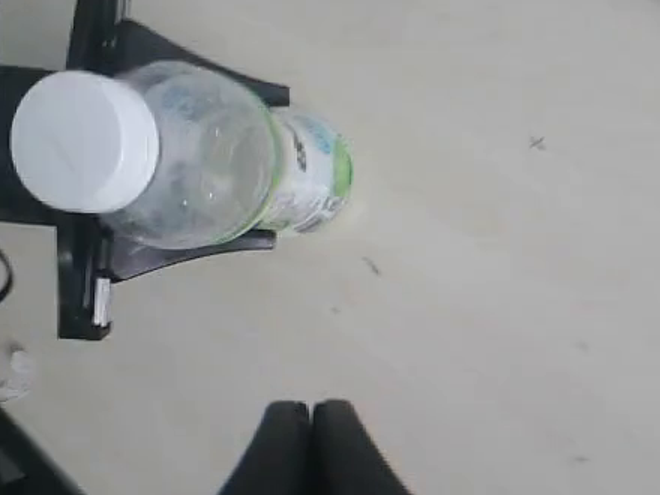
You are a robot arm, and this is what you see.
the bottle located at (x=164, y=149) from gripper fingertips (millimeters)	134
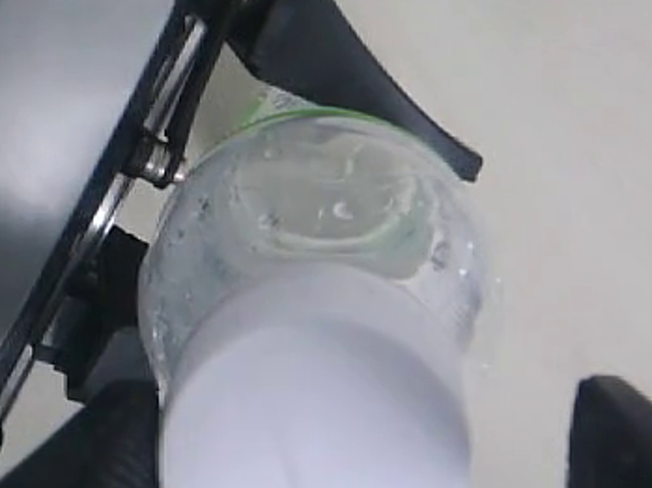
the bottle from gripper fingertips (millimeters)	23
